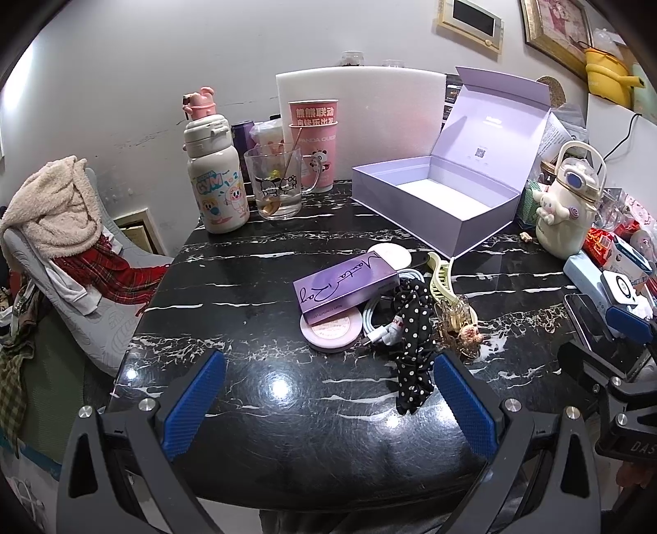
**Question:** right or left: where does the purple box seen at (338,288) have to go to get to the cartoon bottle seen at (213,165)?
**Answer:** left

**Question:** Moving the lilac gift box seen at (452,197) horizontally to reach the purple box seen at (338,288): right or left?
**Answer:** left

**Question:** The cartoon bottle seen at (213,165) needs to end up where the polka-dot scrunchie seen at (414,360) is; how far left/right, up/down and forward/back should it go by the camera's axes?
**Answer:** right by 0.216 meters; down by 0.210 meters; back by 0.132 meters

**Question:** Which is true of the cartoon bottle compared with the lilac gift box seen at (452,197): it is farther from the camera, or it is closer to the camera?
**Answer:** closer

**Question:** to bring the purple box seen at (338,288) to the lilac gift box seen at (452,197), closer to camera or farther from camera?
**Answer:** farther

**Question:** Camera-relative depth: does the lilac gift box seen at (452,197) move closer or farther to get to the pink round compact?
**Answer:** closer

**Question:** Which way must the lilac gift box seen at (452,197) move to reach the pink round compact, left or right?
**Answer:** left

